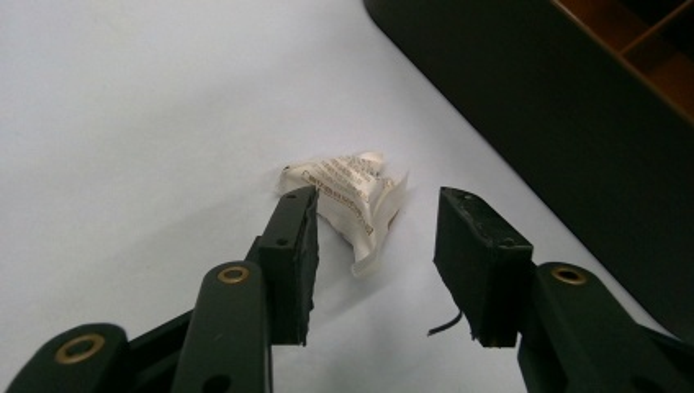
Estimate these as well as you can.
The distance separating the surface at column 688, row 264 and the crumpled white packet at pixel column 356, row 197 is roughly eleven centimetres.
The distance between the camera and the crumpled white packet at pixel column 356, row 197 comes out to eleven centimetres.
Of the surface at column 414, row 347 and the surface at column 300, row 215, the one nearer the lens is the surface at column 300, row 215.
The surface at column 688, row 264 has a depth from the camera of eleven centimetres.
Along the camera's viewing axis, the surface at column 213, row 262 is thirteen centimetres out.
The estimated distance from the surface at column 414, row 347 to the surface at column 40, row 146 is sixteen centimetres.
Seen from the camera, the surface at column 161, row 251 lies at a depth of thirteen centimetres.
